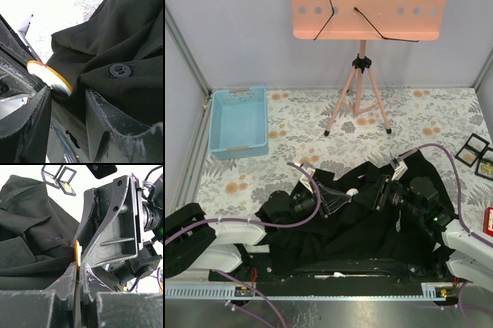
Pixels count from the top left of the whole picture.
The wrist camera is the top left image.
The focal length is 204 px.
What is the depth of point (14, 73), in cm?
15.6
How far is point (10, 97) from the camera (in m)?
0.196
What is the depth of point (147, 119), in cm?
12.3
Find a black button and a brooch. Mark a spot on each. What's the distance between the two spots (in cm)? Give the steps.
Black button: at (120, 70), depth ≈ 13.5 cm
Brooch: at (50, 77), depth ≈ 13.6 cm
Offset across the image ≈ 4.7 cm
Depth offset = 13.6 - 13.5 = 0.1 cm
Distance = √(offset across the image² + depth offset²) = √(4.7² + 0.1²) = 4.7 cm
